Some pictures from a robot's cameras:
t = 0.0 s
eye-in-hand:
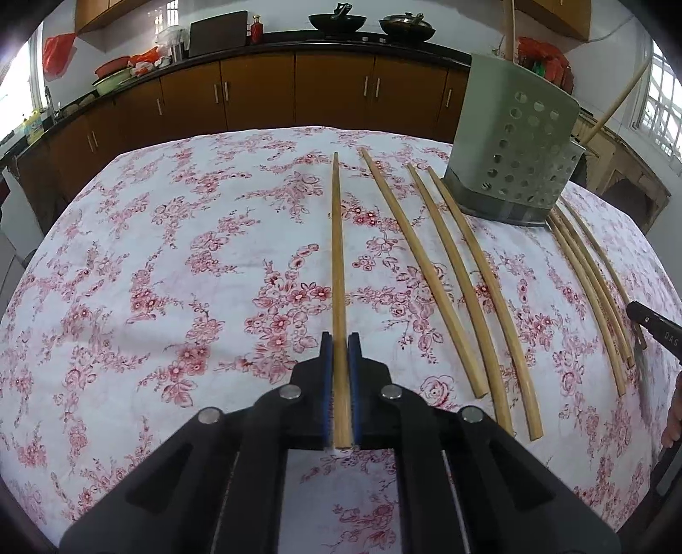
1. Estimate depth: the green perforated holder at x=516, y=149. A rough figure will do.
around 16 centimetres
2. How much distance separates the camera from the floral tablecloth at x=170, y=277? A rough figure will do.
around 15 centimetres
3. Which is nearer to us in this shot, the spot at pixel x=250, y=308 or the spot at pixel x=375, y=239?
the spot at pixel x=250, y=308
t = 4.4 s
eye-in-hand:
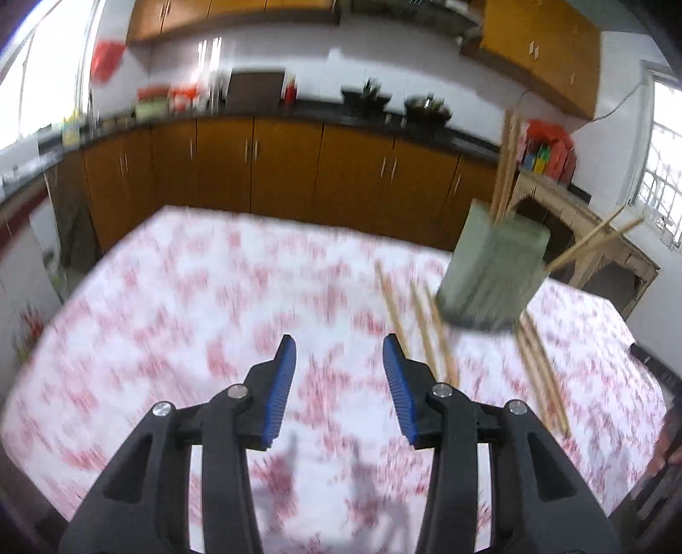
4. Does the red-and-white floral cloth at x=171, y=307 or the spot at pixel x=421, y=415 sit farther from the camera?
the red-and-white floral cloth at x=171, y=307
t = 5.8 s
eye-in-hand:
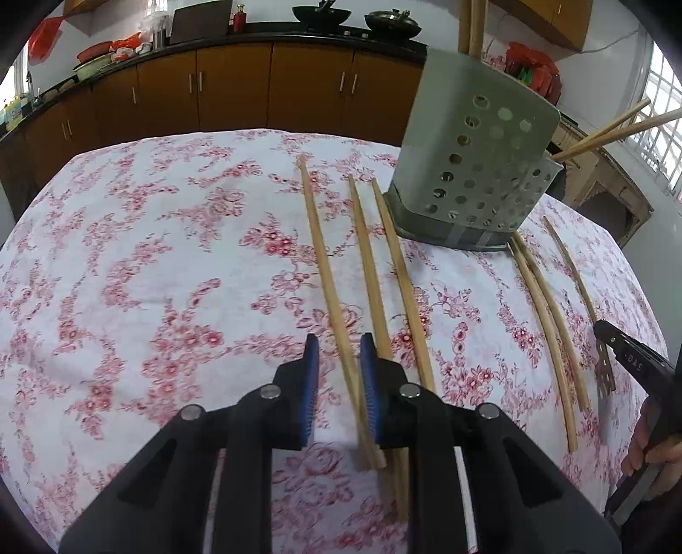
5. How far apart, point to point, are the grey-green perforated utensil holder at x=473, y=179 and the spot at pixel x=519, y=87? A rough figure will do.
around 8 centimetres
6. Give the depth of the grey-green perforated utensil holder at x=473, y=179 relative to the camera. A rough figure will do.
around 16 centimetres
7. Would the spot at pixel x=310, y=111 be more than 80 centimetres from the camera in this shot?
yes
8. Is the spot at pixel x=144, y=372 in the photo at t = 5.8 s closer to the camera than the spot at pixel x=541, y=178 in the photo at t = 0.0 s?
yes
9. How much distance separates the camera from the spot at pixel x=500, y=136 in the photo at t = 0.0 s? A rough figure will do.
around 15 centimetres
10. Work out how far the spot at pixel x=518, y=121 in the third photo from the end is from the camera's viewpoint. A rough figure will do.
around 14 centimetres
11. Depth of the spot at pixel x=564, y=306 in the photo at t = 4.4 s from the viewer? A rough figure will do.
around 41 centimetres
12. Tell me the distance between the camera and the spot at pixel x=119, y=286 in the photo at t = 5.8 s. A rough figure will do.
around 13 centimetres
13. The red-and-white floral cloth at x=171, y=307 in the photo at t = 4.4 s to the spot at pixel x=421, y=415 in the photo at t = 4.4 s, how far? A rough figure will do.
around 29 centimetres
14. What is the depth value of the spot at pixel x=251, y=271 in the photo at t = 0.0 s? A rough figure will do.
around 16 centimetres
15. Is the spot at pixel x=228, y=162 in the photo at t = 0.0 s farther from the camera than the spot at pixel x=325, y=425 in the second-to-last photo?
yes
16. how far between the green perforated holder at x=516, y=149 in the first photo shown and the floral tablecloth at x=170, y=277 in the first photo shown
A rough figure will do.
around 28 centimetres
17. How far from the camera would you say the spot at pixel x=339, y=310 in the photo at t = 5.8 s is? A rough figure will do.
around 15 centimetres
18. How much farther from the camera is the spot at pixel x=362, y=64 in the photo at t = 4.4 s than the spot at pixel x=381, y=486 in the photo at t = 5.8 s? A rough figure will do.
127 centimetres
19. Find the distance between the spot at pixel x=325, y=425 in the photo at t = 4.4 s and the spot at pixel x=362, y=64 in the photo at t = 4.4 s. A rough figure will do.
around 200 centimetres
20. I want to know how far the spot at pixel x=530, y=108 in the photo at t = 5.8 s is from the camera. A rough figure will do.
around 10 centimetres
